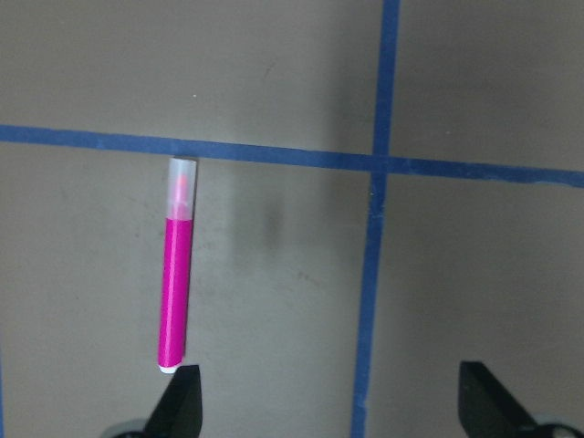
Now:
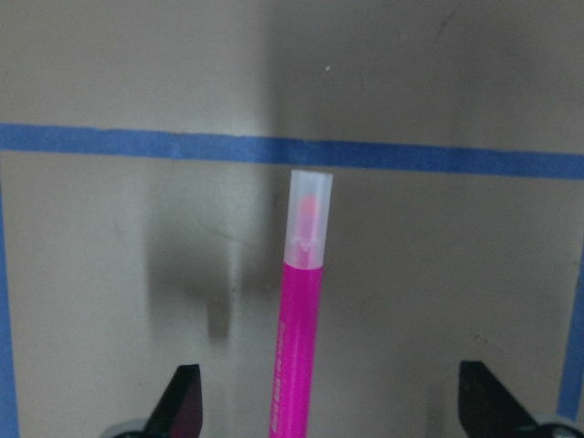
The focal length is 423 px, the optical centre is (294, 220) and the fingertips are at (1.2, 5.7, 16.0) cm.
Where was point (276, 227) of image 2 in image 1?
[164, 194]
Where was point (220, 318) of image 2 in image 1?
[128, 253]
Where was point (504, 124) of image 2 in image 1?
[308, 133]
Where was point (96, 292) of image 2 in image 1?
[49, 234]
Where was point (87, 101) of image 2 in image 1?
[46, 111]
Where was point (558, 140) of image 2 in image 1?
[344, 145]
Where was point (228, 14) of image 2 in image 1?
[132, 60]
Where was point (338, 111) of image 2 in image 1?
[202, 122]
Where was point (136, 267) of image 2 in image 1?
[75, 218]
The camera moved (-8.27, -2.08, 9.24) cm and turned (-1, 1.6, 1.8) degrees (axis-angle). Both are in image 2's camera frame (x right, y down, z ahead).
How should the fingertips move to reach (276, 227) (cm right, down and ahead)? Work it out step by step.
In image 1: (164, 194)
Lens distortion: small
Corrected for the turn = (164, 194) rotated by (1, -1.6, -1.8) degrees = (150, 191)
Parallax in x = 150 - 276 = -126 px
Pixels from centre = 150 - 294 = -144 px
Depth = (focal length * move right - pixels from centre * move ahead) / parallax = (423 * (-8.27) - (-144) * 9.24) / (-126) = (-3498.21 - (-1330.56)) / (-126) = -2167.65 / (-126) = 17.2 cm
Right of the camera = (x - centre x) * depth / focal length = (276 - 294) * 17.2 / 423 = -0.7 cm
Down from the camera = (y - centre y) * depth / focal length = (227 - 220) * 17.2 / 423 = 0.3 cm
Offset = (right, down, depth) - fingertips = (-0.7, 0.3, 17.2) - (1.2, 5.7, 16.0) = (-1.9, -5.4, 1.2) cm
Between the fingers? no
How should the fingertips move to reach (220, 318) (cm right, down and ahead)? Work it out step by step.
In image 1: (128, 253)
Lens distortion: small
Corrected for the turn = (128, 253) rotated by (1, -1.6, -1.8) degrees = (115, 251)
Parallax in x = 115 - 220 = -105 px
Pixels from centre = 115 - 294 = -179 px
Depth = (focal length * move right - pixels from centre * move ahead) / parallax = (423 * (-8.27) - (-179) * 9.24) / (-105) = (-3498.21 - (-1653.96)) / (-105) = -1844.25 / (-105) = 17.6 cm
Right of the camera = (x - centre x) * depth / focal length = (220 - 294) * 17.6 / 423 = -3.1 cm
Down from the camera = (y - centre y) * depth / focal length = (318 - 220) * 17.6 / 423 = 4.1 cm
Offset = (right, down, depth) - fingertips = (-3.1, 4.1, 17.6) - (1.2, 5.7, 16.0) = (-4.3, -1.6, 1.6) cm
Between the fingers? no
